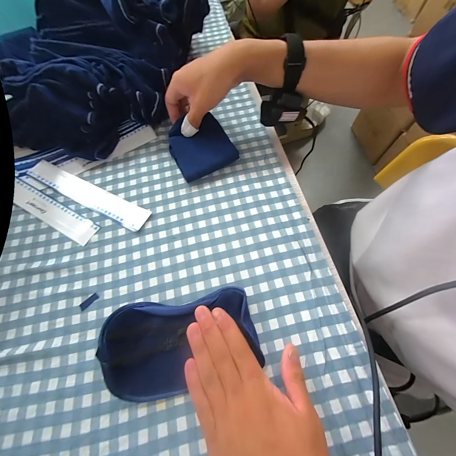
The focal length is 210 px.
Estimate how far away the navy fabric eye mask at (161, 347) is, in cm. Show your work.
Edges: (99, 365), (252, 321)
Real size ≈ 16.5 cm
Size in the image = sqrt((252 - 99)^2 + (365 - 321)^2) = 159 px
Distance = focal length * real size / size in the image = 210 * 16.5 / 159 = 21.8 cm
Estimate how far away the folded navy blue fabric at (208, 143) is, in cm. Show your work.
Edges: (183, 116), (214, 172)
Real size ≈ 10.2 cm
Size in the image = sqrt((214 - 183)^2 + (172 - 116)^2) = 64 px
Distance = focal length * real size / size in the image = 210 * 10.2 / 64 = 33.5 cm
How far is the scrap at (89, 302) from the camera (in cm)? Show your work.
Edges: (80, 309), (97, 294)
Real size ≈ 2.8 cm
Size in the image = sqrt((97 - 80)^2 + (309 - 294)^2) = 23 px
Distance = focal length * real size / size in the image = 210 * 2.8 / 23 = 25.6 cm
